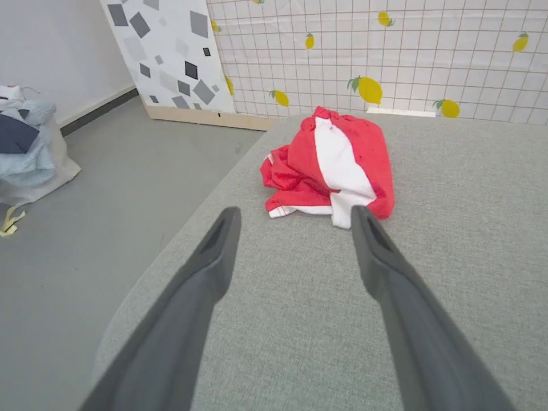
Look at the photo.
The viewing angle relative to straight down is 45 deg.
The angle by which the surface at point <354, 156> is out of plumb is 77 deg.
